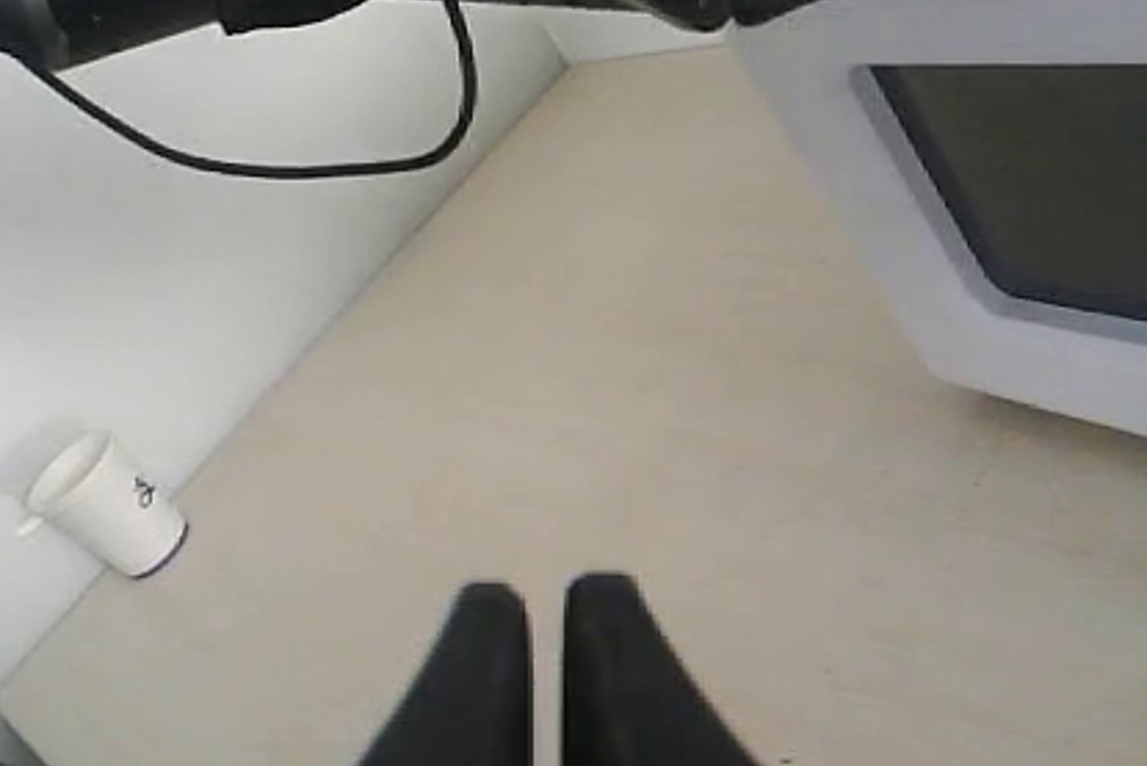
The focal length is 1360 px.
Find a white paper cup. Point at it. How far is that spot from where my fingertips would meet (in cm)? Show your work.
Where the fingertips would meet: at (531, 677), depth ≈ 12.0 cm
White paper cup: at (95, 496), depth ≈ 93.8 cm
Forward = object depth − fingertip depth = 93.8 − 12.0 = 81.8 cm
Right of the fingertips ≈ -30.3 cm
Down from the fingertips ≈ 9.2 cm
Straight-line distance = √(forward² + right² + down²) = √(81.8² + (-30.3)² + 9.2²) = 87.7 cm
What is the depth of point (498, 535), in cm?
76.9
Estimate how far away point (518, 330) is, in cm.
93.9
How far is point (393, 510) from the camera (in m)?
0.851
